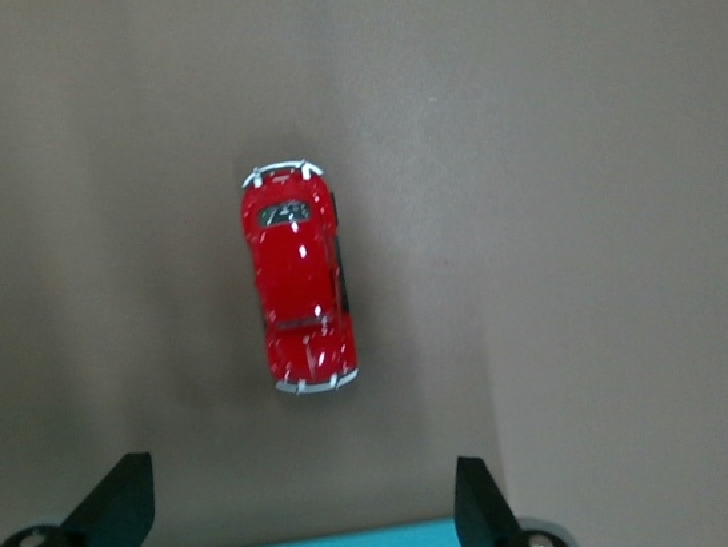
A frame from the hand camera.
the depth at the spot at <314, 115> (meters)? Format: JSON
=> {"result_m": 0.260}
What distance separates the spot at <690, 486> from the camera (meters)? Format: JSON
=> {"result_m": 0.297}
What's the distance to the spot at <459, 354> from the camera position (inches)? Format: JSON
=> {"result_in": 11.0}
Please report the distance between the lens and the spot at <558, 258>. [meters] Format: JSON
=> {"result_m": 0.275}
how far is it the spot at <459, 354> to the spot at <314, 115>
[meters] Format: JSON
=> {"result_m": 0.146}
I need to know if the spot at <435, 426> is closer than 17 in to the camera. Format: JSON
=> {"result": true}
